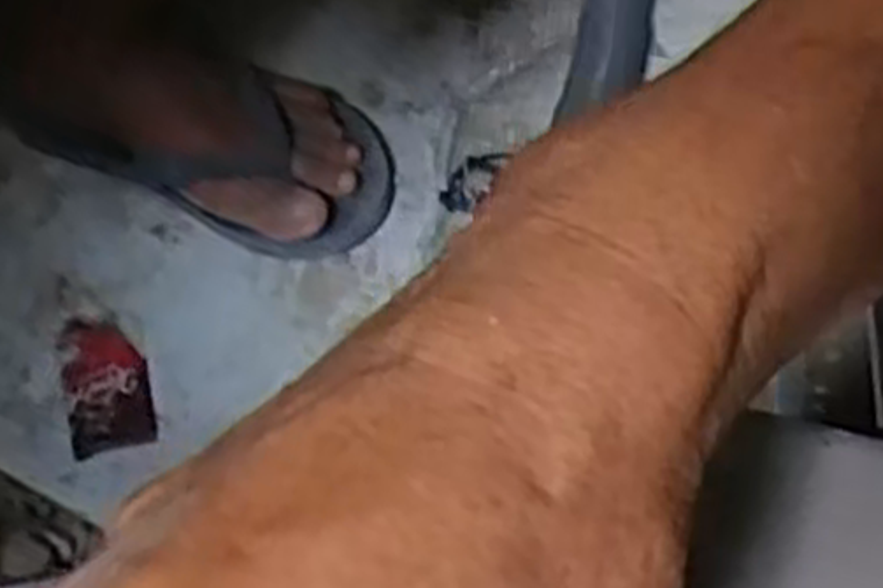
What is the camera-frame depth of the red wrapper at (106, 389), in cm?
74.1
